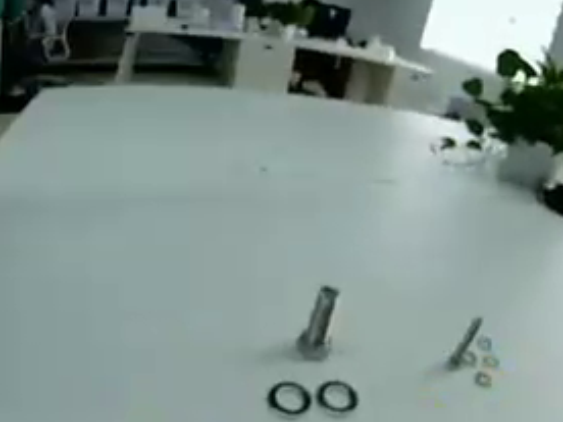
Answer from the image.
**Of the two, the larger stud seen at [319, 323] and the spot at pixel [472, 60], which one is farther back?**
The spot at pixel [472, 60].

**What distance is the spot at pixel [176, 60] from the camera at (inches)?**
199.5in.

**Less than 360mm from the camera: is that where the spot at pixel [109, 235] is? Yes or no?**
No.

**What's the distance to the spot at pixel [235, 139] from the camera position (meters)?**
0.838m.

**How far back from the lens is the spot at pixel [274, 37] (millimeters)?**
3152mm.

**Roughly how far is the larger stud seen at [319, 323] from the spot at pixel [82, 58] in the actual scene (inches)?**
214.0in.

